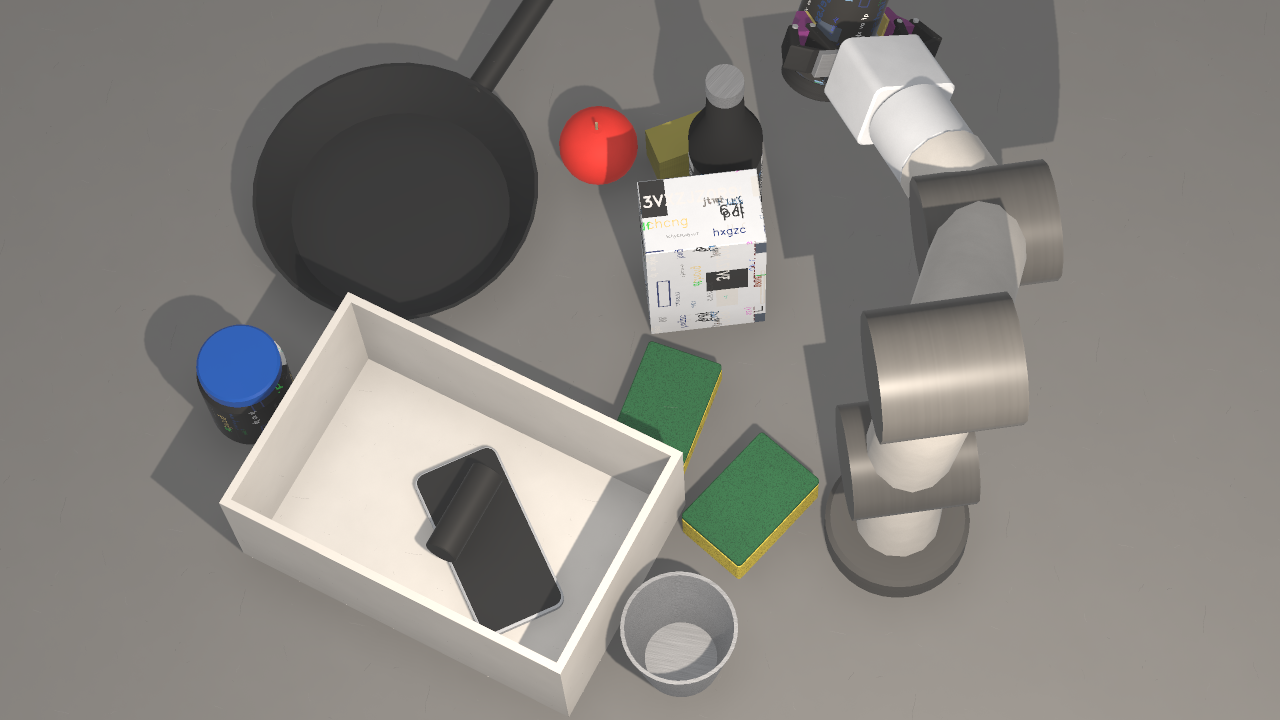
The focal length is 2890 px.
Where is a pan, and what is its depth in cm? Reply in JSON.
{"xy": [400, 183], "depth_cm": 246.5}
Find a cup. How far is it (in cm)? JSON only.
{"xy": [679, 632], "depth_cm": 230.4}
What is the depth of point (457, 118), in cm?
248.1
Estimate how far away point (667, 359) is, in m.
2.369
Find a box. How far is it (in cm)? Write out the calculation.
Position in the image: (703, 250)
Edge pixels: (643, 258), (766, 244)
Apparent size = sqrt((766 - 643)^2 + (258 - 244)^2) = 124 px
Physical size: about 9.7 cm
Depth = focal length * physical size / apparent size = 2890 * 9.7 / 124 = 226.1 cm
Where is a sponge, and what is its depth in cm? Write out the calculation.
Position in the image: (750, 505)
Edge pixels: (706, 551), (794, 458)
Apparent size = sqrt((794 - 706)^2 + (551 - 458)^2) = 128 px
Physical size: about 10.4 cm
Depth = focal length * physical size / apparent size = 2890 * 10.4 / 128 = 234.8 cm
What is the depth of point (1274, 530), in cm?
232.5
